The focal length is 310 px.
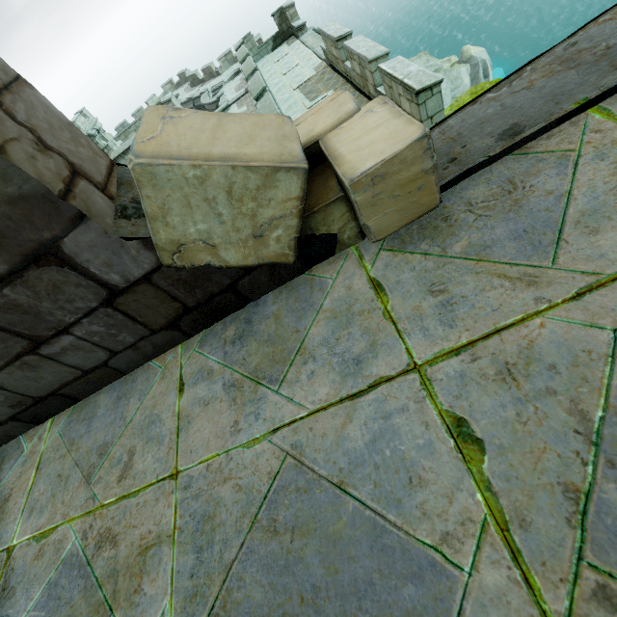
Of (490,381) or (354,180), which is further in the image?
(354,180)

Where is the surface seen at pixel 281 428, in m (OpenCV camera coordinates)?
(-0.12, 0.51, 1.32)

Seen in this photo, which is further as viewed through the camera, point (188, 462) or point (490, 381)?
point (188, 462)

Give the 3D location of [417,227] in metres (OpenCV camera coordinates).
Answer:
(0.54, -0.40, 1.51)

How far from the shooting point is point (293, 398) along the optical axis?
1.36 metres

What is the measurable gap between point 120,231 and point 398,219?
1.25 m

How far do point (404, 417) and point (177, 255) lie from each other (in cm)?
119

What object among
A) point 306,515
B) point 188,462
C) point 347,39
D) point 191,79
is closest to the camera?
point 306,515

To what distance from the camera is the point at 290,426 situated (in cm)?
130

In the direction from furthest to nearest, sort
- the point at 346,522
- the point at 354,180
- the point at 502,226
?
the point at 502,226 → the point at 354,180 → the point at 346,522

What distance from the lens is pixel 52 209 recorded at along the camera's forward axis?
3.91 ft

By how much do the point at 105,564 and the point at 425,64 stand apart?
156 ft

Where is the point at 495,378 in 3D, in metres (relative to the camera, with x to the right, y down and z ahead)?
(0.63, 0.23, 1.04)

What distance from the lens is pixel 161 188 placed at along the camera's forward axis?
46.8 inches

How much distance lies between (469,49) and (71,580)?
52.1 m

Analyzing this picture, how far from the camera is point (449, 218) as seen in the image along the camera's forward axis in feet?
4.76

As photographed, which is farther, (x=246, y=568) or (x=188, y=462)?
(x=188, y=462)

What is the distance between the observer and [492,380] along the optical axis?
104 centimetres

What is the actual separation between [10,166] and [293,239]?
105cm

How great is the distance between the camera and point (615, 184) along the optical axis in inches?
46.1

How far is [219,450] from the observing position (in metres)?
1.41

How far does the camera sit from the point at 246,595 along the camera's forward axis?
1.06 m

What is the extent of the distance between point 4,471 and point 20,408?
1.74 ft
